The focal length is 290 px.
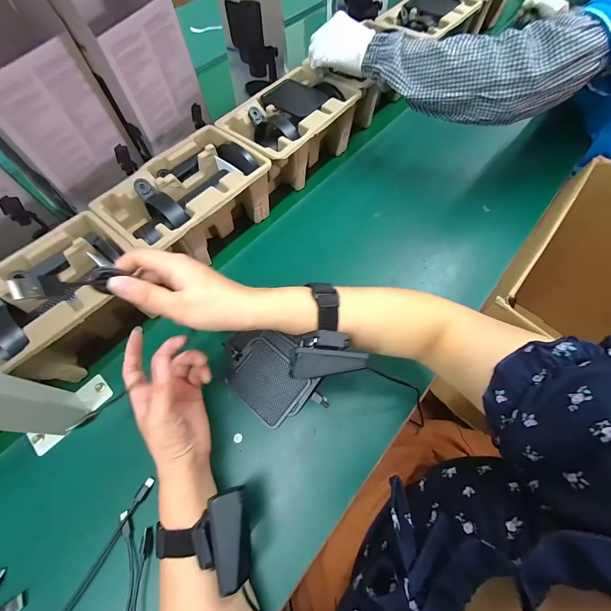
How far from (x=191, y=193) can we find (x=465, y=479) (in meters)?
0.496

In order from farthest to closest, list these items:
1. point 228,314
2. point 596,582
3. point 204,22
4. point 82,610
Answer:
point 204,22
point 82,610
point 228,314
point 596,582

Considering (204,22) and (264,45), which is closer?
(264,45)

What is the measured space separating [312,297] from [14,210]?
502 mm

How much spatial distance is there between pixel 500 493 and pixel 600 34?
0.550 meters

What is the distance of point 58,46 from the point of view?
372 mm

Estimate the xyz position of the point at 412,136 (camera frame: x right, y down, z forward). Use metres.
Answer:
(0.221, -0.351, 0.608)

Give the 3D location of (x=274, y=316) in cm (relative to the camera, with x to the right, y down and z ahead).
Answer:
(-2.7, 1.0, 26.2)

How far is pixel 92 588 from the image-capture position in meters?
0.293

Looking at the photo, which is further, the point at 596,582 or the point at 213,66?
the point at 213,66

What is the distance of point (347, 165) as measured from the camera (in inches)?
23.01

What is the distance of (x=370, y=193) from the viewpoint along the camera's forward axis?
1.773 ft

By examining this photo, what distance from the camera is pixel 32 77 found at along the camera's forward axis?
14.16 inches

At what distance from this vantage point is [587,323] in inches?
28.14

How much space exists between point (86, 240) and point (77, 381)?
0.611ft

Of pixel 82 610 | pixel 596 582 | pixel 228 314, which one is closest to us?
pixel 596 582

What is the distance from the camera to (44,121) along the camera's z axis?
38.2 centimetres

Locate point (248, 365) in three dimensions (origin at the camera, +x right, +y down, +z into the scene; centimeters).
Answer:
(-7.5, 7.9, 38.6)

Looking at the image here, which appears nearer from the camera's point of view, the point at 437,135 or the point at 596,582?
the point at 596,582

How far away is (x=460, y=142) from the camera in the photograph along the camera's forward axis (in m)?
0.578

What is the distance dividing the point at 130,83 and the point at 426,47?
1.411 feet

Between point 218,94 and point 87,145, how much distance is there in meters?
0.711

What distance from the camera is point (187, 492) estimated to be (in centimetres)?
27.2
